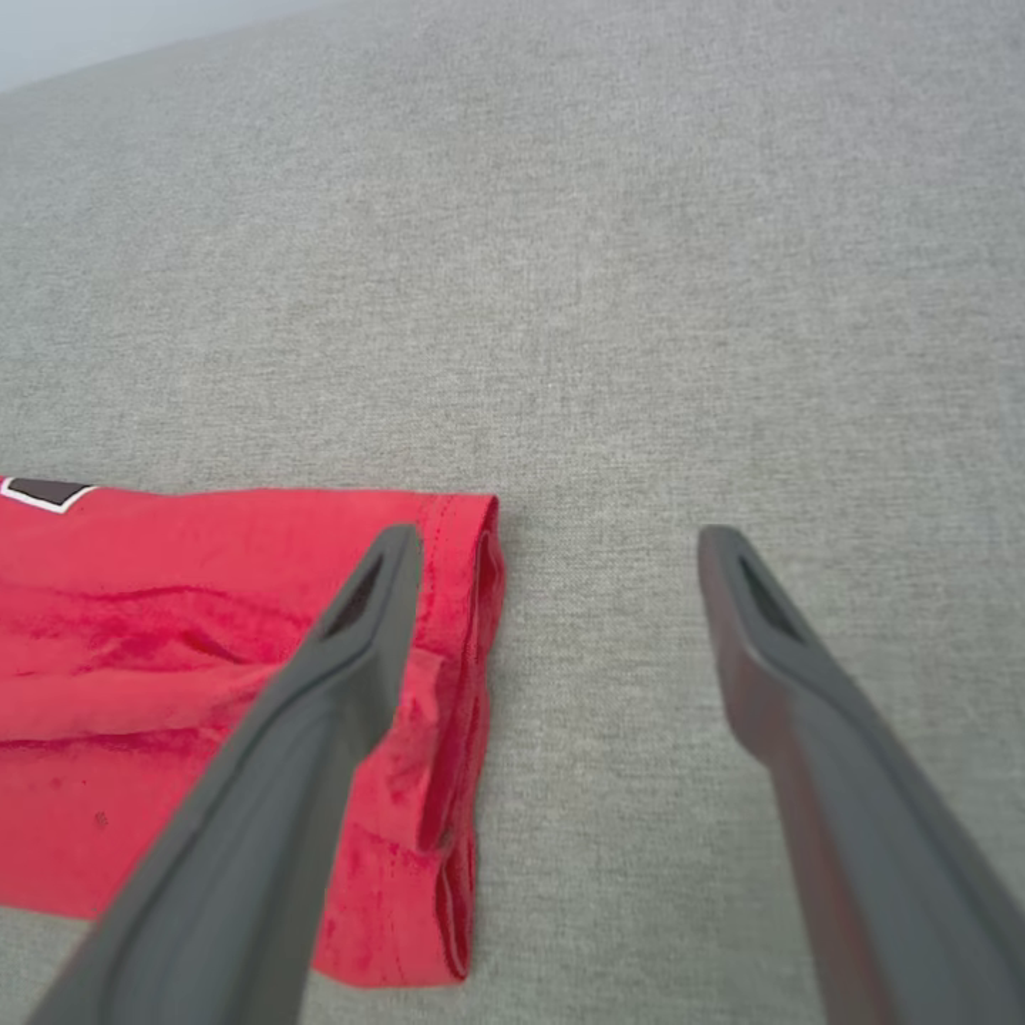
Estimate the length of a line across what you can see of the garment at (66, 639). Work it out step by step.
True size ≈ 13.0 cm
Edges: (55, 911), (73, 486)
Apparent size = √((73 - 55)² + (911 - 486)²) = 425 px
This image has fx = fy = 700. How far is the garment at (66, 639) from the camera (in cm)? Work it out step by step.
Distance = focal length · true size / apparent size = 700 · 13.0 / 425 = 21.4 cm
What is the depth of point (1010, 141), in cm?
22.8
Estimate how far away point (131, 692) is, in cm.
19.9
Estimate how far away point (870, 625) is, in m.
0.178
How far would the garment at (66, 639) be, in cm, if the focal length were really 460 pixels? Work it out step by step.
Distance = focal length · true size / apparent size = 460 · 13.0 / 425 = 14.1 cm
